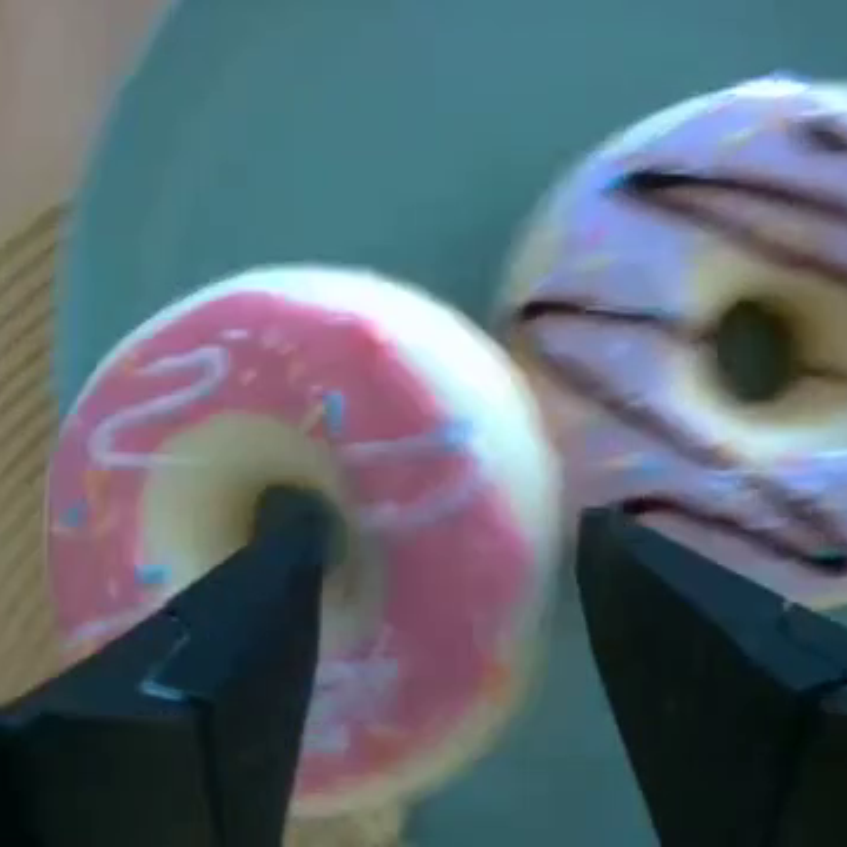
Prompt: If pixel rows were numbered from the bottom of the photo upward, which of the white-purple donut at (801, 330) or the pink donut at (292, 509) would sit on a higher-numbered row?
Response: the white-purple donut

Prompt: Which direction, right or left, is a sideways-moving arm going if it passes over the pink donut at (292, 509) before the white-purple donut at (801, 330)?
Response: right

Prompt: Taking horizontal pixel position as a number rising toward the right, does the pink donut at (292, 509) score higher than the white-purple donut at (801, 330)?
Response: no

